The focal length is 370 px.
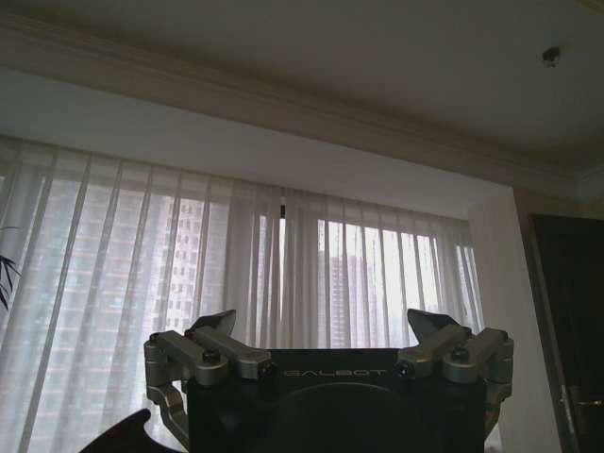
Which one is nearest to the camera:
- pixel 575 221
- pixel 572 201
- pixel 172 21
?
pixel 172 21

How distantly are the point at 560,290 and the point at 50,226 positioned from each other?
2.93m

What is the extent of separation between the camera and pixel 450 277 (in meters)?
3.14

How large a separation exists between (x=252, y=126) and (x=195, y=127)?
0.29m

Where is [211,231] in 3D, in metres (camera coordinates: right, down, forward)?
(-0.606, 0.011, 2.474)

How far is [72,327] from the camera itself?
2014 mm

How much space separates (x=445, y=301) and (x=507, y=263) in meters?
0.78

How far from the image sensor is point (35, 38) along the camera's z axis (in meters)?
1.52

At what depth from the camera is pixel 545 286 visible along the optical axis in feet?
6.86

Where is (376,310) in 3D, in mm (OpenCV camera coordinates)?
(543, 604, 2777)

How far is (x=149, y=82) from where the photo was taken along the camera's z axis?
1671 mm

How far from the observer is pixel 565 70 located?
5.746 ft

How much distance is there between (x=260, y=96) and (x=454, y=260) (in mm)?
2244

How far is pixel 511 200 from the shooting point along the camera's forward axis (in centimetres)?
241.4

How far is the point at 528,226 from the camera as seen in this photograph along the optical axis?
91.79 inches

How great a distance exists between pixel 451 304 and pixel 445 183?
3.857ft

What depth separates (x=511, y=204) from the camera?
2.40m

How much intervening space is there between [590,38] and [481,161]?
0.87 metres

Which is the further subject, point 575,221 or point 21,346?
point 575,221

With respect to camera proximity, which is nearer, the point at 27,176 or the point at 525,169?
the point at 27,176

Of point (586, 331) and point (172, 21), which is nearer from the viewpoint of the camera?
point (172, 21)

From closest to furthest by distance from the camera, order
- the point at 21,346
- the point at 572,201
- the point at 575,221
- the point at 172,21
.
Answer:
the point at 172,21
the point at 21,346
the point at 575,221
the point at 572,201

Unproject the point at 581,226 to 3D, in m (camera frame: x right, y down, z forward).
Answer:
(1.701, -0.023, 2.258)
